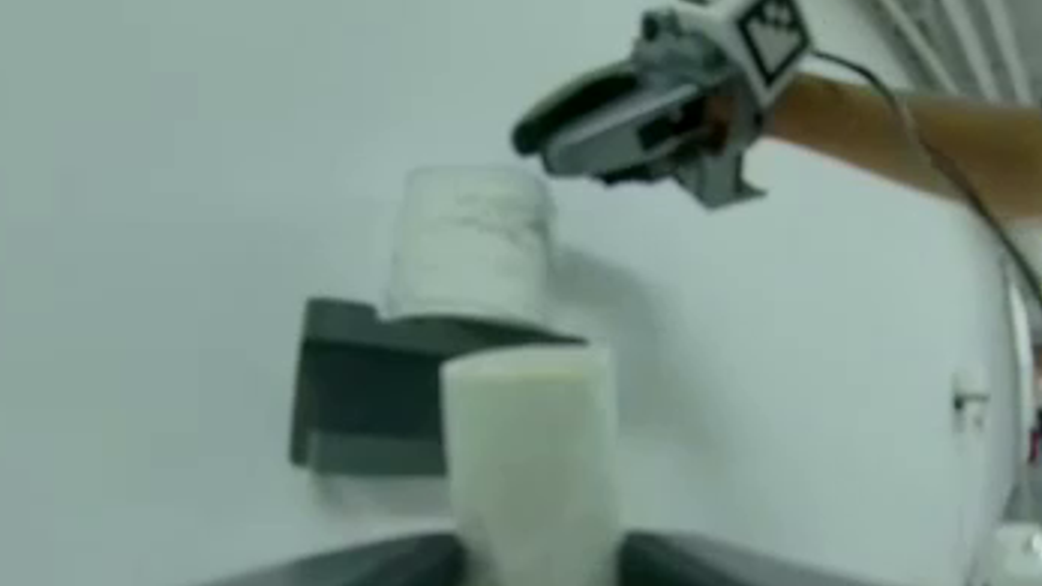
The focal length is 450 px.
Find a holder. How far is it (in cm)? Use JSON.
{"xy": [364, 395], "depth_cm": 28.8}
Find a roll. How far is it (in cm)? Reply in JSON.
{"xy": [466, 241], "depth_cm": 24.3}
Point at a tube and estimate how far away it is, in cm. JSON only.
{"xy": [536, 539], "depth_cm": 8.8}
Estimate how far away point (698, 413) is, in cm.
46.0
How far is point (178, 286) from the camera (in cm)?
24.5
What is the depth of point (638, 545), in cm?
9.2
